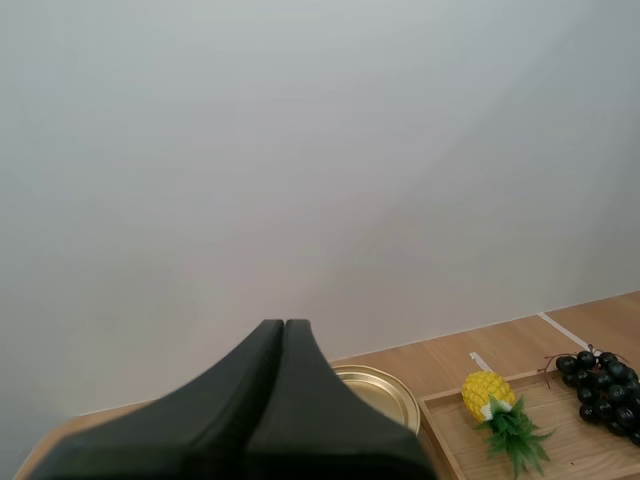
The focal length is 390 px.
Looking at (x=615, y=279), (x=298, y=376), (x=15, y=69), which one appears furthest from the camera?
(x=615, y=279)

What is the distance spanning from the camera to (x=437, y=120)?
1.795ft

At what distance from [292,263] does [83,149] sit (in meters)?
0.309

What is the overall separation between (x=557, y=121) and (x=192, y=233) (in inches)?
22.08

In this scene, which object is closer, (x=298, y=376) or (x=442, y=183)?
(x=298, y=376)

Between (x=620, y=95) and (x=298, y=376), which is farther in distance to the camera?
(x=620, y=95)

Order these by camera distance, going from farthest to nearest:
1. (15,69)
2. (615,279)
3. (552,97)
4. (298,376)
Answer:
(615,279), (552,97), (15,69), (298,376)

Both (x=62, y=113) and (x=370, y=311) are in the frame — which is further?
(x=370, y=311)

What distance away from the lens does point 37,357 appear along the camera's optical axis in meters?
0.560

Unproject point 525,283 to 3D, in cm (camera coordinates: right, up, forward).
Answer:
(34.3, -7.7, 66.9)

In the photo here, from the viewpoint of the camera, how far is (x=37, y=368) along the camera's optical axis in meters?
0.566

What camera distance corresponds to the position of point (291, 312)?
1.995 ft

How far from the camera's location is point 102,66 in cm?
45.3

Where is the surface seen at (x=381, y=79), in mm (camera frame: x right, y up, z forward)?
(72, 212, 515)

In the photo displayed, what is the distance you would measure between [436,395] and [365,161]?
33.2cm

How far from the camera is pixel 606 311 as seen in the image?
67.0cm

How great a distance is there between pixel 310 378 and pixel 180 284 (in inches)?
20.71

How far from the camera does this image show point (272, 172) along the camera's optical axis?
53.1cm

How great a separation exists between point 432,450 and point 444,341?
0.228m

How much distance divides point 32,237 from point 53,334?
0.148 metres

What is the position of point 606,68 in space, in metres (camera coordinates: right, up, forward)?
(0.409, 0.250, 0.564)

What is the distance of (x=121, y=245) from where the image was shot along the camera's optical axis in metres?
0.528

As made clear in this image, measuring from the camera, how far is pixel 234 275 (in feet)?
1.875
